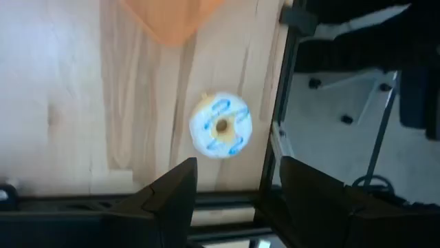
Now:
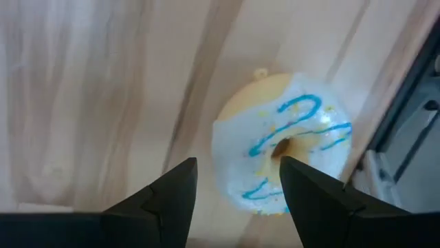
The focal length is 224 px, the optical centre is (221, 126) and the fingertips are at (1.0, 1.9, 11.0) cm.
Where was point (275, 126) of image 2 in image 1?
[212, 115]
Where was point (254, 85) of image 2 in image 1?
[202, 101]
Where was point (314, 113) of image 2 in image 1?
[228, 107]
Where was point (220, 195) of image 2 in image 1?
[197, 151]
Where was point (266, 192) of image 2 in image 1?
[216, 144]
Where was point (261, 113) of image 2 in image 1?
[205, 111]
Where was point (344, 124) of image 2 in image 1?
[244, 109]
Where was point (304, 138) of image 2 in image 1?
[229, 119]
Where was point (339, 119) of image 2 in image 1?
[240, 108]
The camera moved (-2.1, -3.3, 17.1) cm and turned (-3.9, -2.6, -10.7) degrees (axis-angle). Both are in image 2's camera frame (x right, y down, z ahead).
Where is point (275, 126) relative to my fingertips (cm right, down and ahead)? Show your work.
In image 1: (212, 115)
Lens distortion: small
Without the rotation = (212, 115) rotated by (3.9, 2.6, 10.7) degrees = (226, 99)
Parallax in x = 226 − 275 = -49 px
Pixels from centre = 226 − 221 = 5 px
Depth = (focal length × move right − pixels from centre × move ahead) ÷ parallax = (224 × (-2.1) − 5 × 17.1) ÷ (-49) = (-470.4 − 85.5) ÷ (-49) = -555.9 ÷ (-49) = 11.3 cm
Right of the camera = (x − centre x) × depth ÷ focal length = (275 − 221) × 11.3 ÷ 224 = 2.7 cm
Down from the camera = (y − centre y) × depth ÷ focal length = (126 − 126) × 11.3 ÷ 224 = 0.0 cm
Offset = (right, down, depth) − fingertips = (2.7, 0.0, 11.3) − (1.0, 1.9, 11.0) = (1.7, -1.9, 0.3) cm
Between the fingers? maybe
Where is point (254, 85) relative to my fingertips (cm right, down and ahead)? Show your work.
In image 1: (202, 101)
Lens distortion: small
Without the rotation = (202, 101) rotated by (3.9, 2.6, 10.7) degrees = (218, 83)
Parallax in x = 218 − 254 = -36 px
Pixels from centre = 218 − 221 = -3 px
Depth = (focal length × move right − pixels from centre × move ahead) ÷ parallax = (224 × (-2.1) − (-3) × 17.1) ÷ (-36) = (-470.4 − (-51.3)) ÷ (-36) = -419.1 ÷ (-36) = 11.6 cm
Right of the camera = (x − centre x) × depth ÷ focal length = (254 − 221) × 11.6 ÷ 224 = 1.7 cm
Down from the camera = (y − centre y) × depth ÷ focal length = (85 − 126) × 11.6 ÷ 224 = -2.1 cm
Offset = (right, down, depth) − fingertips = (1.7, -2.1, 11.6) − (1.0, 1.9, 11.0) = (0.7, -4.0, 0.6) cm
Between the fingers? no
